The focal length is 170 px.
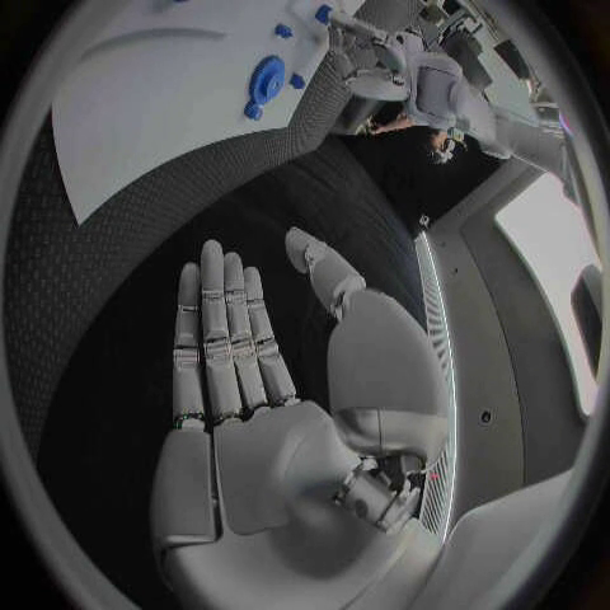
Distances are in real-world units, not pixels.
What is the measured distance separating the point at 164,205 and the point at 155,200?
2.1 cm

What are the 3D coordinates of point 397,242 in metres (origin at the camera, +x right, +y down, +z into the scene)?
(1.251, -0.642, 1.940)

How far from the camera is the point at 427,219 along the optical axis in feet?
7.729

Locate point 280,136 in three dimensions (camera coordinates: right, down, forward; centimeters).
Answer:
(-4.5, -31.0, 32.2)

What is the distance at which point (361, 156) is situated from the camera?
2228 mm

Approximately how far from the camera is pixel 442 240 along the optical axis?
6.781ft

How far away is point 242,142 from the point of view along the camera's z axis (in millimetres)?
230

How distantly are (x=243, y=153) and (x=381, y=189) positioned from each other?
286.7 centimetres

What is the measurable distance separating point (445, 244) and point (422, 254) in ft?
1.329

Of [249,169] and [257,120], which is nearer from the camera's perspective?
[257,120]

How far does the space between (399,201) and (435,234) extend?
763 millimetres

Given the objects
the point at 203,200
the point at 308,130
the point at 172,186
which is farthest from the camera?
the point at 308,130

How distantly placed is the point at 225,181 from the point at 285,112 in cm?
16.2

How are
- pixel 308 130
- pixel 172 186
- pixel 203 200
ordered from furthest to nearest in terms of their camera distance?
pixel 308 130
pixel 203 200
pixel 172 186

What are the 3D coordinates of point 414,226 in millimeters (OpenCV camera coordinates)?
(2029, -1096, 2504)

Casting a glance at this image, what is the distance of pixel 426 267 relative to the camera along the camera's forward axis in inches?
85.04

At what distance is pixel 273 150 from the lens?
1.154 feet

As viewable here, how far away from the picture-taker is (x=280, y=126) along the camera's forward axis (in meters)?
0.281

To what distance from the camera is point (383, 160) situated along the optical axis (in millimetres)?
2173

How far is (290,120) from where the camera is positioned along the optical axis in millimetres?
297

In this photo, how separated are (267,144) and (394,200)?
289.7cm

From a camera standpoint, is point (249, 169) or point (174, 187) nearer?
point (174, 187)
